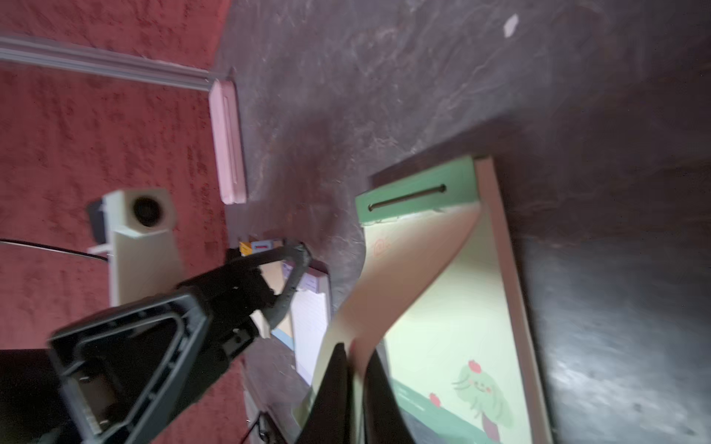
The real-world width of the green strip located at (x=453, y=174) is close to 1.9 cm.
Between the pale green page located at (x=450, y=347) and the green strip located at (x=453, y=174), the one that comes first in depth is the green strip.
